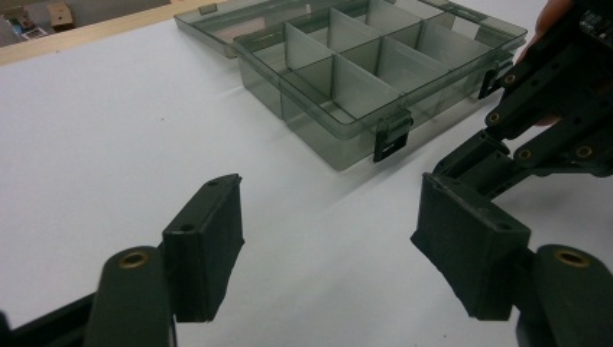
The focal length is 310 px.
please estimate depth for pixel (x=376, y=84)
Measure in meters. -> It's roughly 0.205 m from the lens.
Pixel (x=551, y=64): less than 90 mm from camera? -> nope
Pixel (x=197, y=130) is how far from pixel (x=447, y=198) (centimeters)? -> Looks like 19.4 cm.
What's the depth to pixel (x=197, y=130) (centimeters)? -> I'd say 23.2 cm.
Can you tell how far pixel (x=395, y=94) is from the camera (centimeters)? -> About 19.4 cm from the camera.
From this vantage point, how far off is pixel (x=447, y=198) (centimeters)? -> About 8.4 cm.
